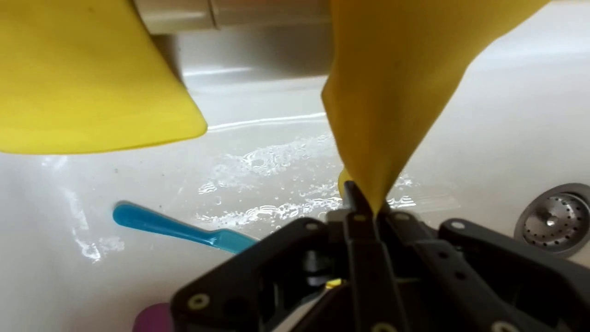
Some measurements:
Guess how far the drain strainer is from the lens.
41.3 cm
